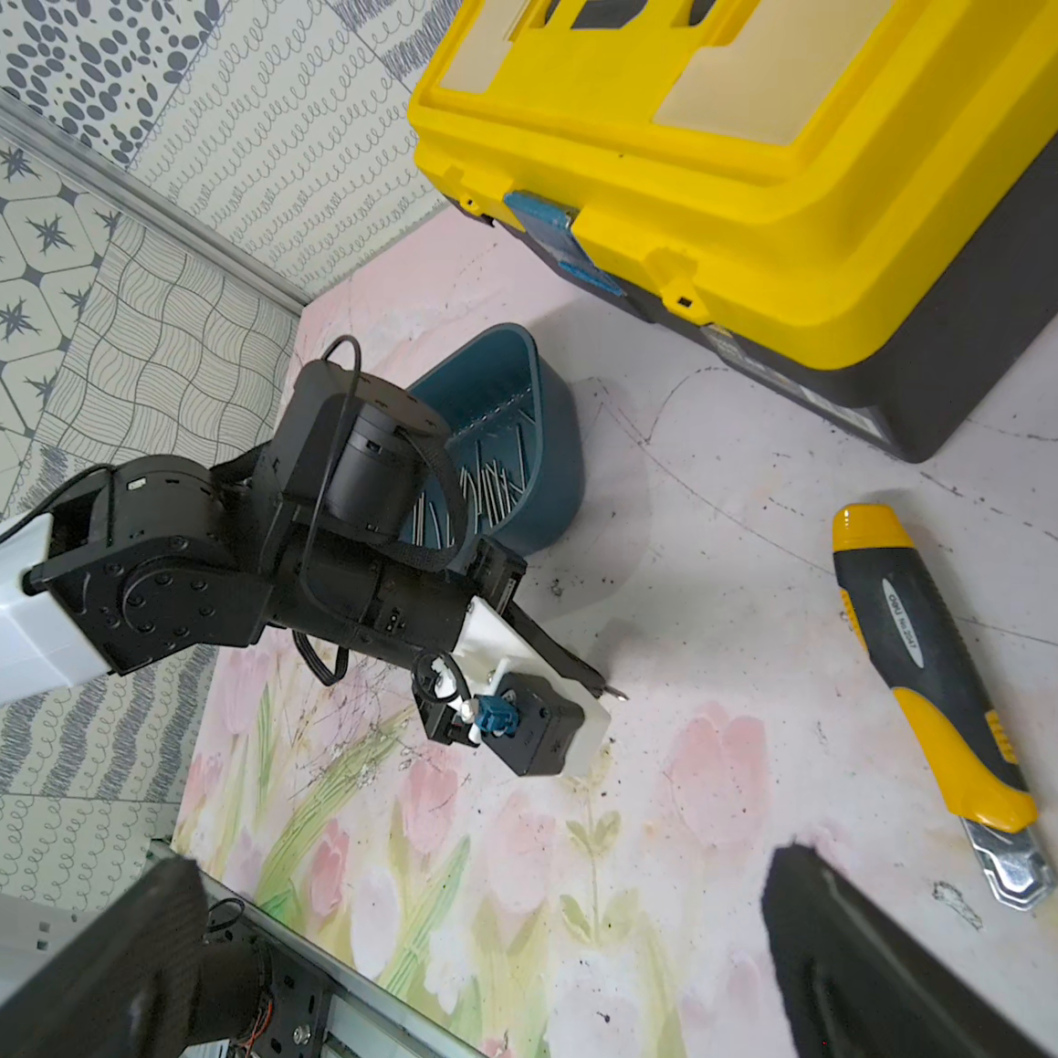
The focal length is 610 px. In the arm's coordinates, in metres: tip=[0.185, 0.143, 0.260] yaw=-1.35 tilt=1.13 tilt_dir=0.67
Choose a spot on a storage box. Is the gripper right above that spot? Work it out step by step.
Storage box: pixel (548, 417)
Where the gripper would land: (886, 887)
Error right in the picture ~ -0.113 m
Error up in the picture ~ 0.250 m
Picture right, in the arm's axes = (cos(yaw), sin(yaw)) = (cos(-1.35), sin(-1.35)) = (0.219, -0.976)
Picture up, in the arm's axes = (-sin(yaw), cos(yaw)) = (0.976, 0.219)
Move = error right * picture right + error up * picture up = -0.113 * (0.219, -0.976) + 0.250 * (0.976, 0.219) = (0.219, 0.165) m
Goal = tip + move = (0.185, 0.143) + (0.219, 0.165) = (0.404, 0.308) m
Distance to move = sqrt(0.219**2 + 0.165**2) = 0.274 m
Lined up (within 0.02 m)? 0.274 >= 0.02, so no
